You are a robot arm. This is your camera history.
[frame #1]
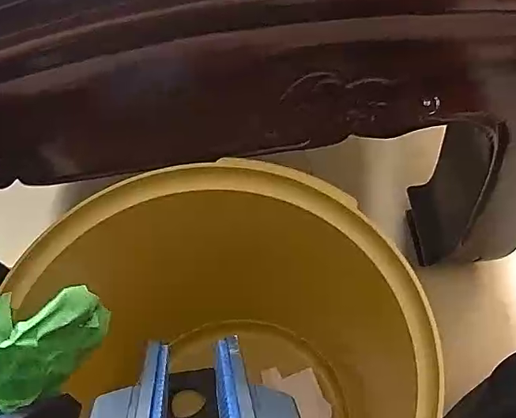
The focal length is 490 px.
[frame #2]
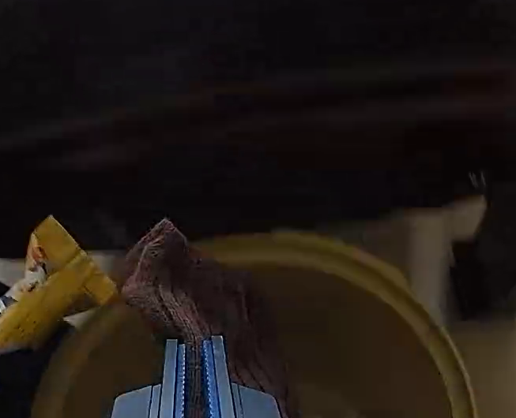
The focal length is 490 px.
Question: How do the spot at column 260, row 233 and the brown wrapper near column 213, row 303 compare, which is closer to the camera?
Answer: The brown wrapper near column 213, row 303.

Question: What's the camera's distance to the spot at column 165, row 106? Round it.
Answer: 28 cm.

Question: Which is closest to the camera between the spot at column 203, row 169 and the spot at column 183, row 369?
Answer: The spot at column 183, row 369.

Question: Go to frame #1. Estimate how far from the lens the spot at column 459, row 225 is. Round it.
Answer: 46 cm.

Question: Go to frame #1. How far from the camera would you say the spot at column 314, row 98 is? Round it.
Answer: 31 cm.

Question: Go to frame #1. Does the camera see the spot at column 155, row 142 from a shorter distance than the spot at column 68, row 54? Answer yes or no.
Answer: No.

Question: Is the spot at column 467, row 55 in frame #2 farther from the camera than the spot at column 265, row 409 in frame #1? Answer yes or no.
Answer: Yes.

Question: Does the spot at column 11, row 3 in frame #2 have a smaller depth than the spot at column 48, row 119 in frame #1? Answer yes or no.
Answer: Yes.

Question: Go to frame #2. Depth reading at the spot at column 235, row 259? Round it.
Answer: 34 cm.

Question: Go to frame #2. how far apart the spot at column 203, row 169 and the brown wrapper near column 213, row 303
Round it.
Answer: 17 cm.

